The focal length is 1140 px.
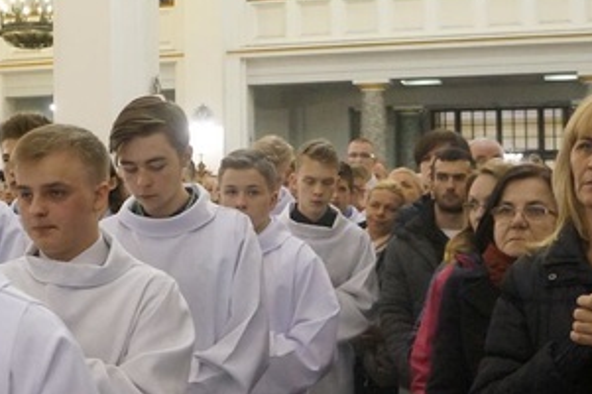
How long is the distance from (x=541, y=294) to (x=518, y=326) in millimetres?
98

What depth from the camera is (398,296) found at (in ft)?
17.5

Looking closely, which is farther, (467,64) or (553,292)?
(467,64)

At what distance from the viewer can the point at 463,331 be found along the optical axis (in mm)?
3379

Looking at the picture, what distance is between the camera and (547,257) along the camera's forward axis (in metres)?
2.93

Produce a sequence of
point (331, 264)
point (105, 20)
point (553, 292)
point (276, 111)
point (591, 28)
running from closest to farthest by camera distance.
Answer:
point (553, 292) → point (331, 264) → point (105, 20) → point (591, 28) → point (276, 111)

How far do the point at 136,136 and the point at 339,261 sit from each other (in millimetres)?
2492

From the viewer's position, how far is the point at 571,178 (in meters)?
2.96

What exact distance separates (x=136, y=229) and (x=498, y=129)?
1953 cm

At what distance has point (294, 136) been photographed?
23.3 m

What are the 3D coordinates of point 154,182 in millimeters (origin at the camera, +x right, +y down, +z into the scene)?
(-488, -51, 3913)

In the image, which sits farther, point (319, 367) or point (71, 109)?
point (71, 109)

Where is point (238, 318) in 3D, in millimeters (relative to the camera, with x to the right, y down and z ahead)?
(-199, 419, 3962)

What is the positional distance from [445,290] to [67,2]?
10.0m

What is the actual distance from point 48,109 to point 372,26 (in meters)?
7.27

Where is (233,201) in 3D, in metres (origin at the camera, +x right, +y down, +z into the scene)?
(-0.28, 0.02, 5.07)

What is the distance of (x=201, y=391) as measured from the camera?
369cm

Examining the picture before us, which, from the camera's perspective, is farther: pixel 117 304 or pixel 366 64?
pixel 366 64

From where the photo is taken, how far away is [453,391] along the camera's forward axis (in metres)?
3.36

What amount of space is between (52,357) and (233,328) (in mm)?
1988

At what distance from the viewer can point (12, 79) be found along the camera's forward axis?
69.7ft

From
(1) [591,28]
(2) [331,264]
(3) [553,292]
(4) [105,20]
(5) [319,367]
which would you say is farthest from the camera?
(1) [591,28]

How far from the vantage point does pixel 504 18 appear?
19890mm
